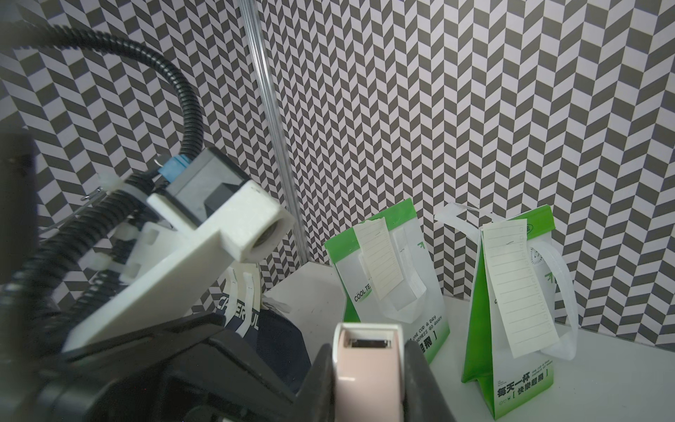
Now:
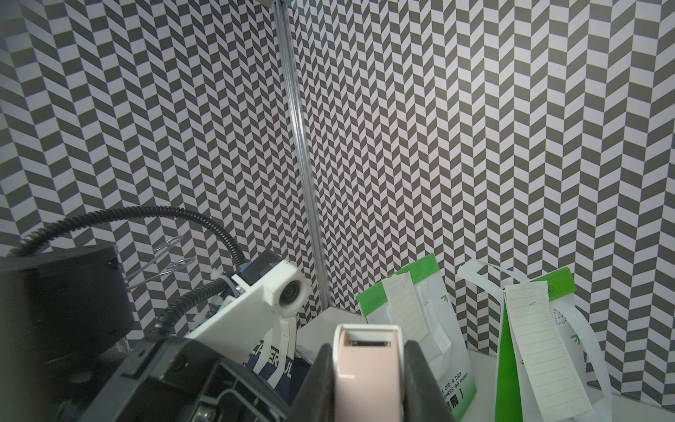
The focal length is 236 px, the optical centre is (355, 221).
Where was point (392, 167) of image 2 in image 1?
[369, 106]
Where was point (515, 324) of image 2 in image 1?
[491, 264]
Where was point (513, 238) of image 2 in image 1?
[493, 182]
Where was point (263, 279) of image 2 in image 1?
moved
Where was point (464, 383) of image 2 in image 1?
[438, 325]
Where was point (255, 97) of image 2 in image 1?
[203, 16]
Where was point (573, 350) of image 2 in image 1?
[545, 288]
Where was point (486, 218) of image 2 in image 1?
[468, 162]
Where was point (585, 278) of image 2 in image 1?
[562, 220]
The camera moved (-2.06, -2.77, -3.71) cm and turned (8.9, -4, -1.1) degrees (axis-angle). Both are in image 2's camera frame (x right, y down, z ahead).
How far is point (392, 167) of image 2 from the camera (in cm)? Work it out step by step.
In image 1: (369, 106)
Lens distortion: small, but non-square pixels can throw off triangulation
Estimated depth ~ 59.9 cm
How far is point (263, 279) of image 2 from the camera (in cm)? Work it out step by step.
In image 1: it moved, so can't triangulate
Estimated depth ~ 17.5 cm
